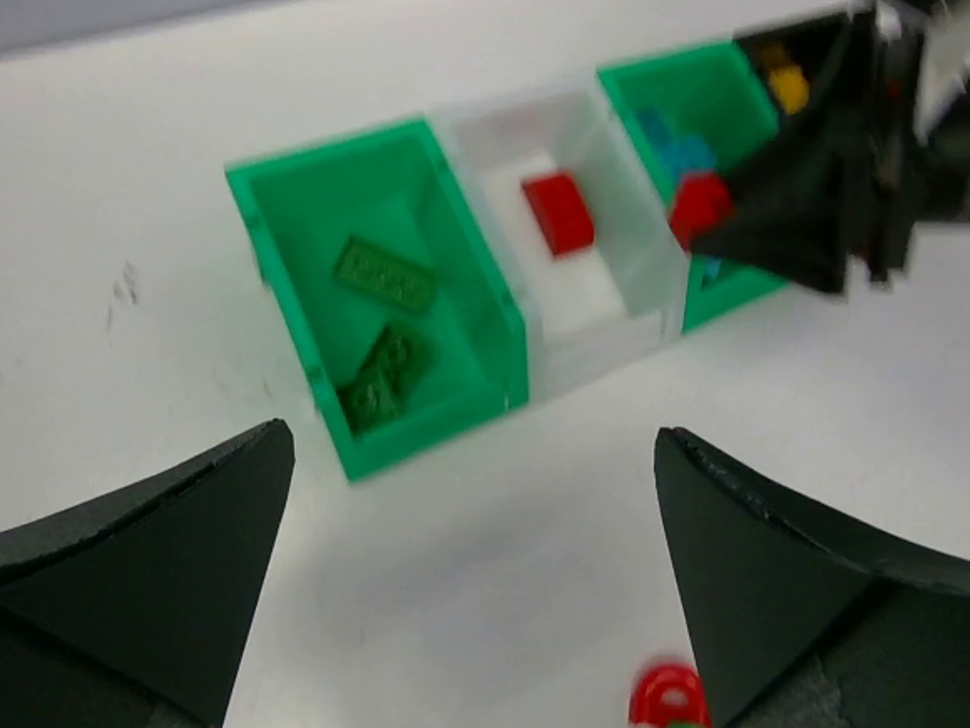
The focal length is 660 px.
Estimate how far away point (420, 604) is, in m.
0.392
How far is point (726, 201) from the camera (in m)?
0.346
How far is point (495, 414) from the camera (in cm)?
40.1
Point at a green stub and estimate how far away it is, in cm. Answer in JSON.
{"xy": [368, 270], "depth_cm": 42.4}
